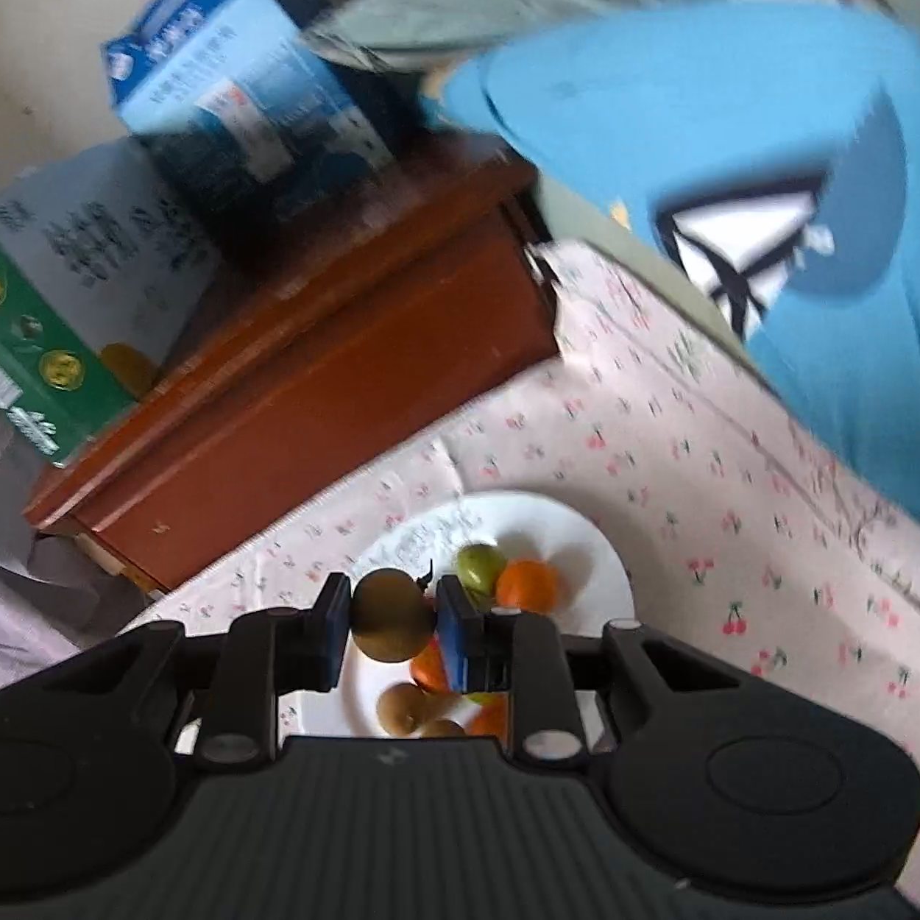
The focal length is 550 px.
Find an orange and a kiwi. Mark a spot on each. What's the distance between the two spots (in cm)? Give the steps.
Orange: pixel (530, 586), depth ~ 26.6 cm
Kiwi: pixel (391, 619), depth ~ 13.3 cm
Difference in the image plane ~ 7.5 cm
Depth difference = 26.6 - 13.3 = 13.3 cm
Total distance = sqrt(difference in the image plane**2 + depth difference**2) = sqrt(7.5**2 + 13.3**2) = 15.3 cm
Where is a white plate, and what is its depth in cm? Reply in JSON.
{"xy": [530, 526], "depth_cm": 31.5}
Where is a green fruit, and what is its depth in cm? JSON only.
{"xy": [480, 566], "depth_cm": 29.6}
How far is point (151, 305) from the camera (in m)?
0.429
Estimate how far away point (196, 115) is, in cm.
46.2
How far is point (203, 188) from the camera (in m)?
0.532
